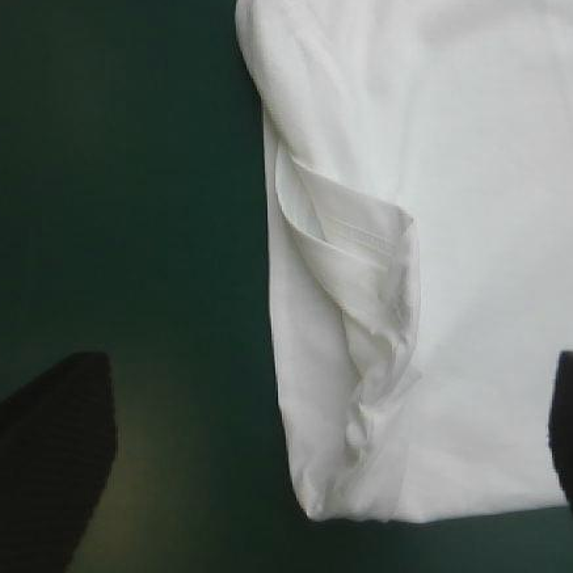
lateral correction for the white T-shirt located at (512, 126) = right
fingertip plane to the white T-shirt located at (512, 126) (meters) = 0.210
